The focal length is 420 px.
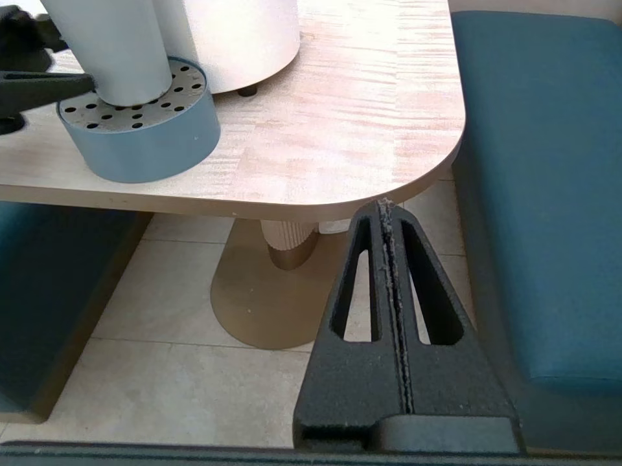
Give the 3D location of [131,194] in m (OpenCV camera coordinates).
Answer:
(-0.136, -0.030, 0.334)

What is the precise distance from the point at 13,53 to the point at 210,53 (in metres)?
0.146

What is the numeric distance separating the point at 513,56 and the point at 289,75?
0.831 meters

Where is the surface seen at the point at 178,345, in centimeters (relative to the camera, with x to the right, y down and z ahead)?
(-31.0, 26.7, 102.0)

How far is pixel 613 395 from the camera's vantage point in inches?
20.30

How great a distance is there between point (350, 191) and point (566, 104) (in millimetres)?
796

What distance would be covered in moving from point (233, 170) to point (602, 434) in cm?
68.4

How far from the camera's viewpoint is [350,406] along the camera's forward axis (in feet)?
0.231

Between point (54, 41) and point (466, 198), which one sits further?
point (466, 198)

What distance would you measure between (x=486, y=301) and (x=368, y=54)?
503 millimetres

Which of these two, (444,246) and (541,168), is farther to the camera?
(444,246)

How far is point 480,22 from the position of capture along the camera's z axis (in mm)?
1151

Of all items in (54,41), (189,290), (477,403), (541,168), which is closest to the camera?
(477,403)

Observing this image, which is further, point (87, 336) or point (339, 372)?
point (87, 336)

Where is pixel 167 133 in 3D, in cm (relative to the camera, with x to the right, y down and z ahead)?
(-10.7, -7.5, 32.6)

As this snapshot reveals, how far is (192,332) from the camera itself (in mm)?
1037

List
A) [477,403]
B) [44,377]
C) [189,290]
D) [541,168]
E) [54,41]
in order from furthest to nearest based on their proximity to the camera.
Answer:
1. [189,290]
2. [44,377]
3. [541,168]
4. [54,41]
5. [477,403]

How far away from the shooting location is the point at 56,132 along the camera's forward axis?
397 millimetres

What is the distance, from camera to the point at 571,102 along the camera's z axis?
868mm

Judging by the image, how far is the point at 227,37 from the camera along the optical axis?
14.76 inches

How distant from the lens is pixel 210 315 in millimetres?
1064

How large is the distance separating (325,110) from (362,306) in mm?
779

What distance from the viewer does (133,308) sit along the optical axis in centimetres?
109.9
